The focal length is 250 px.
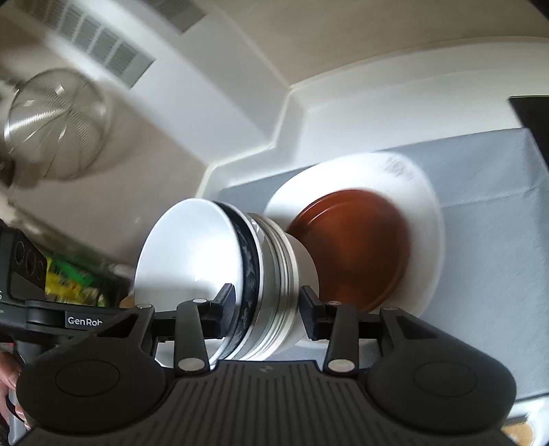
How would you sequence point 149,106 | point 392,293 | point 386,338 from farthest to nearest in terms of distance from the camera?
1. point 149,106
2. point 392,293
3. point 386,338

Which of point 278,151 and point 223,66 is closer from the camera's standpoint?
point 223,66

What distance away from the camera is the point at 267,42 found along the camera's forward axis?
0.333 metres

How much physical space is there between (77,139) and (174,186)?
183 millimetres

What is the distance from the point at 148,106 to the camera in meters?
0.330

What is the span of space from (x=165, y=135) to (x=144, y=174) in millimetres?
79

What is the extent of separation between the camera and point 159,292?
182 mm

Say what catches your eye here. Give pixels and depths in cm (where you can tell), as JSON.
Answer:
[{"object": "brown round plate", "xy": [357, 247], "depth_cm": 25.3}, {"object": "steel mesh strainer", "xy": [55, 127]}, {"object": "grey cloth", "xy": [487, 213]}, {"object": "larger white round plate", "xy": [425, 213], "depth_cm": 20.3}]

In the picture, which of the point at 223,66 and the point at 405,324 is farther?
the point at 223,66

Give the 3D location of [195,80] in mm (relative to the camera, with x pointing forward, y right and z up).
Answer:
(279, -93, 192)

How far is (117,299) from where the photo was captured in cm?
55.8

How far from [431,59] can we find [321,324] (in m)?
0.406

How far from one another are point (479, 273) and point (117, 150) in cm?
46.6

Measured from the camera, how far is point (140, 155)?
1.144 feet

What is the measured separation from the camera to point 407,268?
0.203 metres

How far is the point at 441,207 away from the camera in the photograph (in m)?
0.220

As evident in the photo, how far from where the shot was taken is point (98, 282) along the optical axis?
512mm

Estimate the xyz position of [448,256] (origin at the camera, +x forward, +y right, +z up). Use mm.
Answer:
(198, 173, -25)
